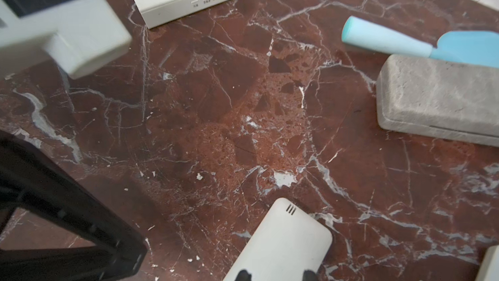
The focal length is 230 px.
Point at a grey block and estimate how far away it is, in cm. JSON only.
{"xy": [439, 98], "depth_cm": 20.7}
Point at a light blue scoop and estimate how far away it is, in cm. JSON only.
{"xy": [485, 48], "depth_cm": 26.0}
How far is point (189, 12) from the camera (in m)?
0.297
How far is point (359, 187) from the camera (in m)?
0.207
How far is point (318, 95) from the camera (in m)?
0.249
